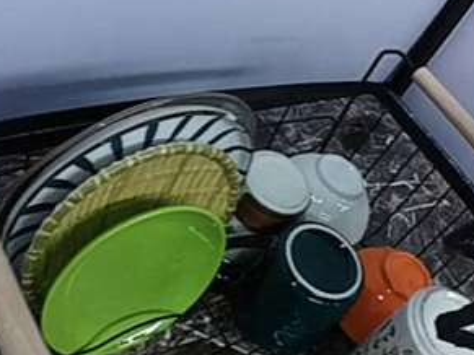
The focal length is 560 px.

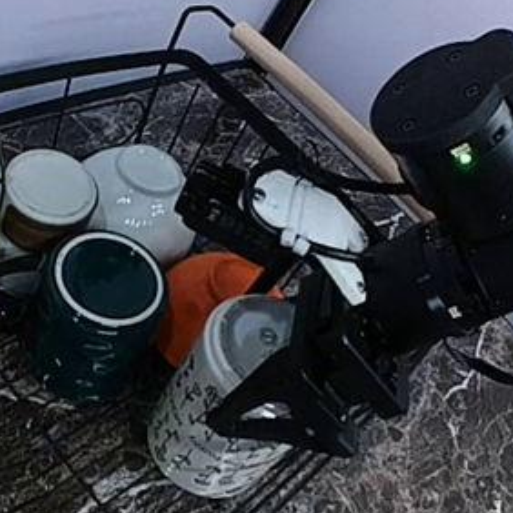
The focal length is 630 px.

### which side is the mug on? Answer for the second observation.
left

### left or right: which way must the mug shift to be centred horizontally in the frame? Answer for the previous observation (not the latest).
left

